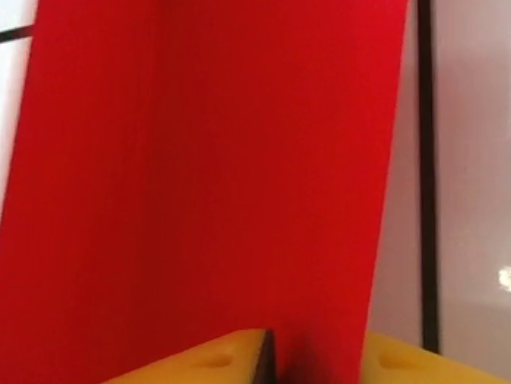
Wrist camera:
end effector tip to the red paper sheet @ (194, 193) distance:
62 millimeters.
